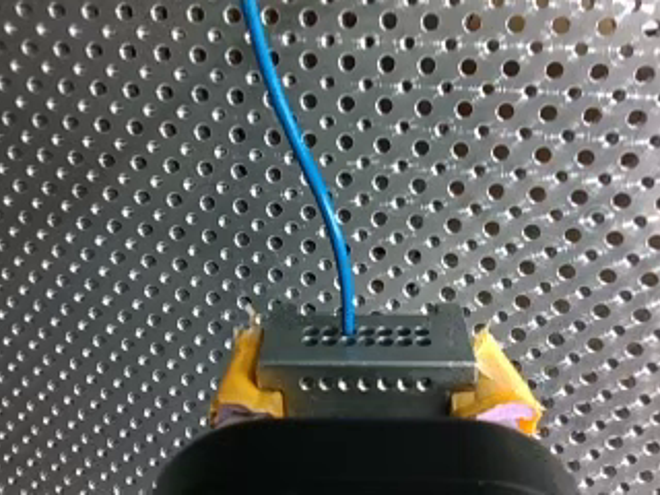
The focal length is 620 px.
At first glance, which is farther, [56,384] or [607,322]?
[56,384]

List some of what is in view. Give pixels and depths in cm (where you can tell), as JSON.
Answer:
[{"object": "cable", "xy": [310, 174]}, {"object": "table", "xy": [586, 155], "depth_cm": 30.3}, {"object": "connector", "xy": [368, 351], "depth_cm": 12.7}]

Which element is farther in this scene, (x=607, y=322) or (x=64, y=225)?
(x=64, y=225)

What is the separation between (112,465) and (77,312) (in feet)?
0.393

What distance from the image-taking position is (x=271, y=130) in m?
0.337

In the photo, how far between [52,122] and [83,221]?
0.197 feet

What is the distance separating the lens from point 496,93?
302 millimetres

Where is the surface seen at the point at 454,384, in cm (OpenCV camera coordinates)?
(2.5, 2.8, 12.5)

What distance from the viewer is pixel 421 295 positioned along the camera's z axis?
0.345m

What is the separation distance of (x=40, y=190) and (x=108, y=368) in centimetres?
12.2

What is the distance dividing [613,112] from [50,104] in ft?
0.992

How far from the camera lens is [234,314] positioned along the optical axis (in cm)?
38.0

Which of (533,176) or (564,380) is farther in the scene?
(564,380)

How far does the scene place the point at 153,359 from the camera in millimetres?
405

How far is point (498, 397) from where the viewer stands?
0.397 feet

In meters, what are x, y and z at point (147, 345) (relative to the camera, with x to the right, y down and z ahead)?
(-0.117, 0.063, 0.402)

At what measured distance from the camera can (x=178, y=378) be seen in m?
0.405

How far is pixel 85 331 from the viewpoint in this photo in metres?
0.411
